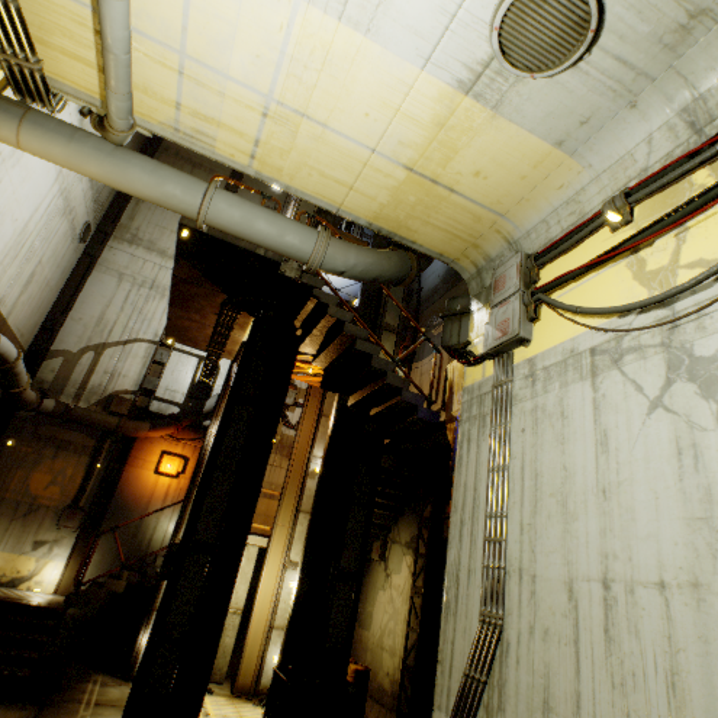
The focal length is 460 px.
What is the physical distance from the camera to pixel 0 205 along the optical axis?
10095mm

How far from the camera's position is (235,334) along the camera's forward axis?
1246 cm

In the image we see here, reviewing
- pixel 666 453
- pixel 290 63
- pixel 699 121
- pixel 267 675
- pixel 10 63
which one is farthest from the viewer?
pixel 267 675

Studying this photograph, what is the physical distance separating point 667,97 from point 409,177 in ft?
8.20

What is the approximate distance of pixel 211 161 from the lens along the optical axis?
64.4 feet

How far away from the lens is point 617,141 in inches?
169

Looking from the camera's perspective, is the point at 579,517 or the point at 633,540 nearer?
the point at 633,540

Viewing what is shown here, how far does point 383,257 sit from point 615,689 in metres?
5.13

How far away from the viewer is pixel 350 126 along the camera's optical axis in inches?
188

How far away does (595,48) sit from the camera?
3674mm

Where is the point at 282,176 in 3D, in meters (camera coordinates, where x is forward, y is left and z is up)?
(5.60, 0.94, 2.24)

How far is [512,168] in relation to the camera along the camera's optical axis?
16.0 ft

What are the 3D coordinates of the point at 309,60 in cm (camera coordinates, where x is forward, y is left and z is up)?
(422, 46, 278)

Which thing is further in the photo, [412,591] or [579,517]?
[412,591]

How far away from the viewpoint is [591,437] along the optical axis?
3.80 meters

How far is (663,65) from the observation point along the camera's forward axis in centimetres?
369

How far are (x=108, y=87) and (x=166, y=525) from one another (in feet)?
43.7

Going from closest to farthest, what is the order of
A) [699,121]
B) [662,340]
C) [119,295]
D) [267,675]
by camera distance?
[662,340]
[699,121]
[267,675]
[119,295]

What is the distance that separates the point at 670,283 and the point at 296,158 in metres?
4.01

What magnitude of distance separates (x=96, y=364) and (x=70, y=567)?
238 inches

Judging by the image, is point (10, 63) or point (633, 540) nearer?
point (633, 540)

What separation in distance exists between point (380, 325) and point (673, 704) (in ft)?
33.0

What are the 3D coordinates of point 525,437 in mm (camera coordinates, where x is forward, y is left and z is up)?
(4532, -1631, -754)
